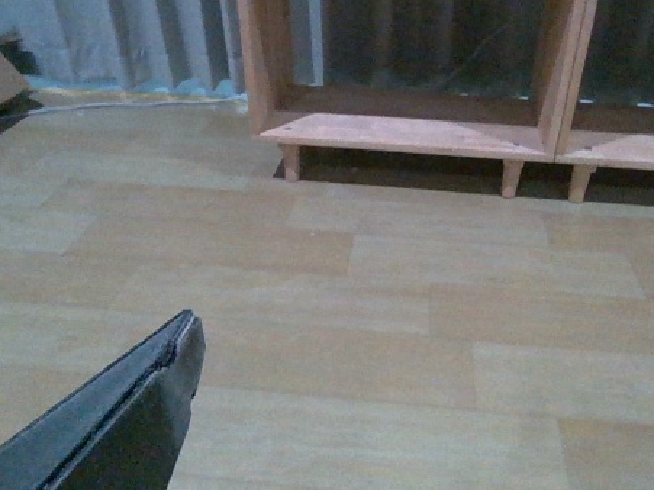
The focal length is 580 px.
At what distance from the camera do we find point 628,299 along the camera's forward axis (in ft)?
2.931

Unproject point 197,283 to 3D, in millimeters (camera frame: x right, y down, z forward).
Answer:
(-207, 61, 968)

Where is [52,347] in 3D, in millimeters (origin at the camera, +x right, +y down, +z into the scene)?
(-384, 143, 860)

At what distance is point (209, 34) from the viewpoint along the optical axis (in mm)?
1419

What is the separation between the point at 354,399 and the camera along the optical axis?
2.518 ft

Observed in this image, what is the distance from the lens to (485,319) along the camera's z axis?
873 millimetres

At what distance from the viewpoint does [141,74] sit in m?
1.538

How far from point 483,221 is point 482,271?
15.4cm

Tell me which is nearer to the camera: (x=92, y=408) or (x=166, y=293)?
(x=92, y=408)

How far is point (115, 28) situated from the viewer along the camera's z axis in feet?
4.740

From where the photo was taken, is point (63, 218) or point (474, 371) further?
point (63, 218)

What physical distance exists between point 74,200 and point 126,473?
121.0cm

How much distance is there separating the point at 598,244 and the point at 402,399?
0.507m

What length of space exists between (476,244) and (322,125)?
41.5 centimetres

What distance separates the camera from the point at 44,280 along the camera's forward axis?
986 mm

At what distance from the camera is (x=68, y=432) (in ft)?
0.244

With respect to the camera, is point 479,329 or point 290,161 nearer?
point 479,329

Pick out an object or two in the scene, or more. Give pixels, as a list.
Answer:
- shelf (411, 136)
